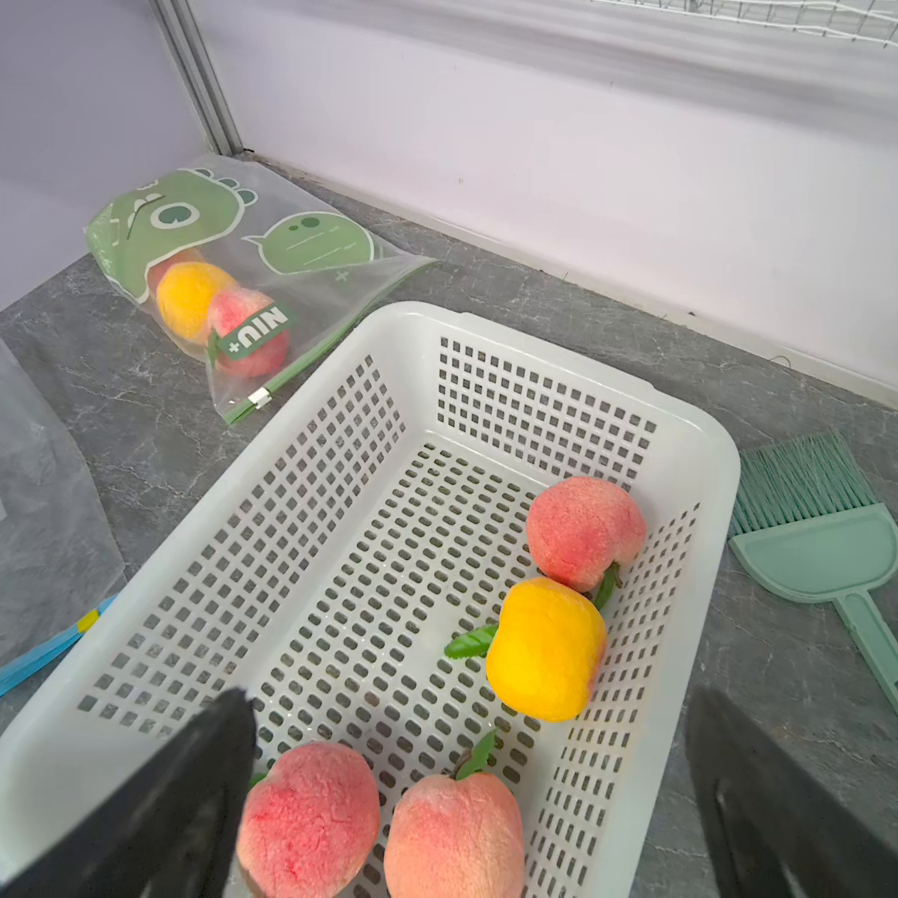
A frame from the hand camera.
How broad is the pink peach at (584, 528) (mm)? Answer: Best guess: 72 millimetres.
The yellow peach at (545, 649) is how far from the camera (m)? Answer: About 0.273 metres from the camera.
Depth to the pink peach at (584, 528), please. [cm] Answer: Looks like 30.9 centimetres.
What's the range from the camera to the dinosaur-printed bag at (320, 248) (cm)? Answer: Maybe 52.4 centimetres.
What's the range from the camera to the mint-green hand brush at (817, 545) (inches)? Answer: 14.3 inches from the camera.
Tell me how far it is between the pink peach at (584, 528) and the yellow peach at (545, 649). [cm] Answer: Somewhere around 7.2 centimetres.
